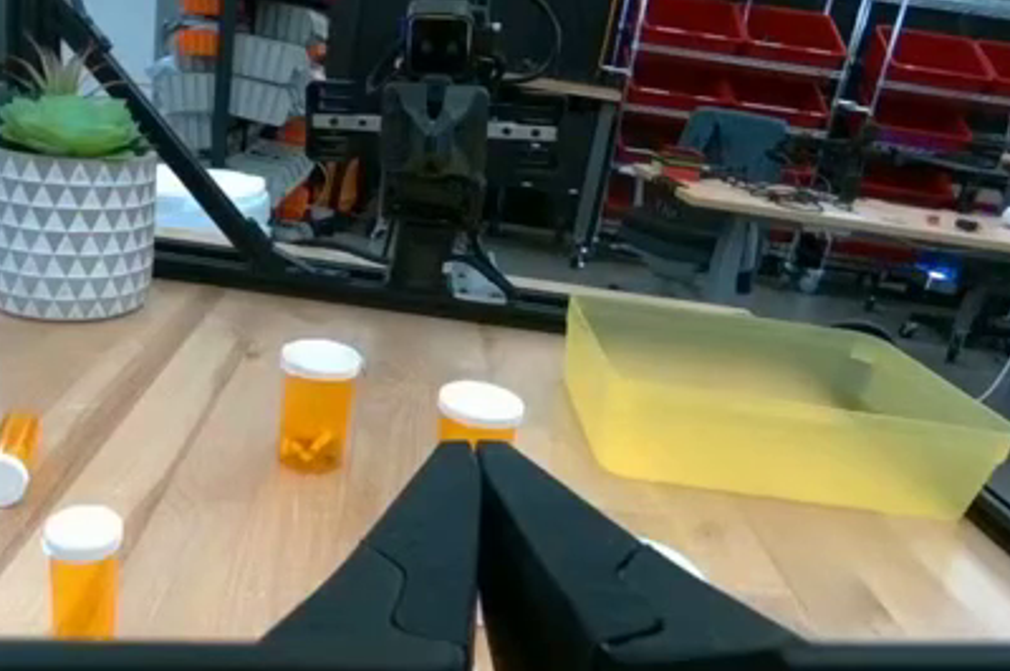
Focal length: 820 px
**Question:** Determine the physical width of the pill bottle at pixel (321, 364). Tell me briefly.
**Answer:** Approximately 3.7cm.

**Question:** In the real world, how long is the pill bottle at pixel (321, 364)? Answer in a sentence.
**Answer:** I'd guess 7.3cm.

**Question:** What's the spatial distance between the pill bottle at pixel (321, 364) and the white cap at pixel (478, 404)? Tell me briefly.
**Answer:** ~8.9cm

